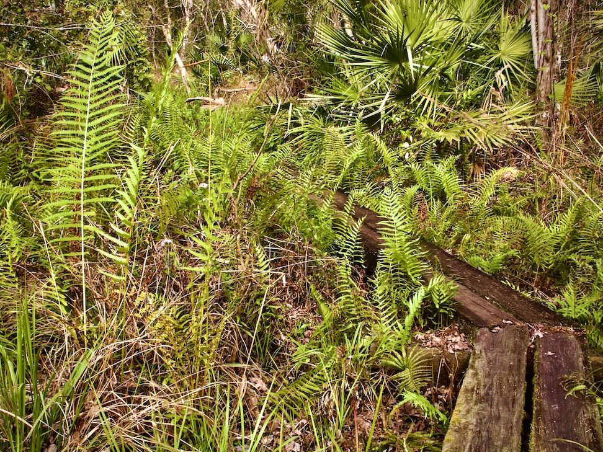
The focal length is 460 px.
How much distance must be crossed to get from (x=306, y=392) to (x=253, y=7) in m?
6.29

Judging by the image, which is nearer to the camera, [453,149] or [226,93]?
[453,149]

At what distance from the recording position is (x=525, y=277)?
9.72ft

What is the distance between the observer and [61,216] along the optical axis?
6.20ft

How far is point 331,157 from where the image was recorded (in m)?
4.01

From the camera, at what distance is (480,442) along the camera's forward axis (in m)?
1.61

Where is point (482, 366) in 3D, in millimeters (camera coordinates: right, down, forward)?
(808, 625, 2014)

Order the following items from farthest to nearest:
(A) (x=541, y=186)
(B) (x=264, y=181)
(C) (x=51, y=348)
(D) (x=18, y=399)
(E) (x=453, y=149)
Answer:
(E) (x=453, y=149) → (A) (x=541, y=186) → (B) (x=264, y=181) → (C) (x=51, y=348) → (D) (x=18, y=399)

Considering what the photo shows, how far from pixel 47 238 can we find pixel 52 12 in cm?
276

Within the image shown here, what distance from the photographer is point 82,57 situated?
2.09 m

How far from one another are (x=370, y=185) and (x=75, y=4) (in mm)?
3145

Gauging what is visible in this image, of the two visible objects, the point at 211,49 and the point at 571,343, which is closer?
the point at 571,343

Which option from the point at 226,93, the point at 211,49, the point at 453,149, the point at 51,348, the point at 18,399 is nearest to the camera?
the point at 18,399

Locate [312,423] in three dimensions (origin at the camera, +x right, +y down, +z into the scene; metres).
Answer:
(0.04, 0.79, 1.81)

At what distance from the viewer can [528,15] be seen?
5068mm

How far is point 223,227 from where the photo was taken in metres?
2.77

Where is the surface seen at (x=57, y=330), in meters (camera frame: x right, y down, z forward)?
(-1.05, 0.45, 1.97)

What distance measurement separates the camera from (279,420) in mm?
2037

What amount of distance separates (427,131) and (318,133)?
1.13 m

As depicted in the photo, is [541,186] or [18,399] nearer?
[18,399]

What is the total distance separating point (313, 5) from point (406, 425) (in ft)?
21.6

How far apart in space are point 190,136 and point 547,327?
2.88 metres

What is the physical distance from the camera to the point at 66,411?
157 centimetres
